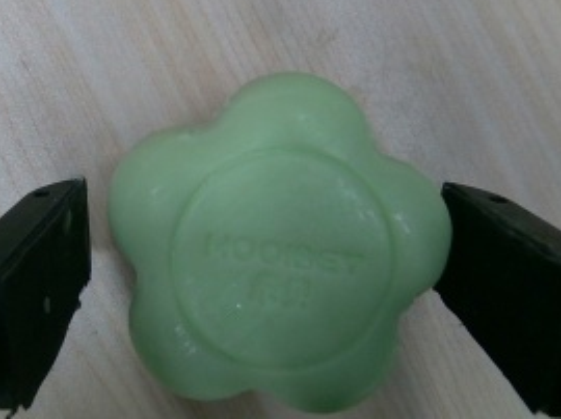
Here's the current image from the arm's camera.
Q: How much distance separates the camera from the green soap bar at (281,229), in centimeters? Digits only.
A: 7.7
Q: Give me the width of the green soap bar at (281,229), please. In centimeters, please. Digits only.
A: 5.8
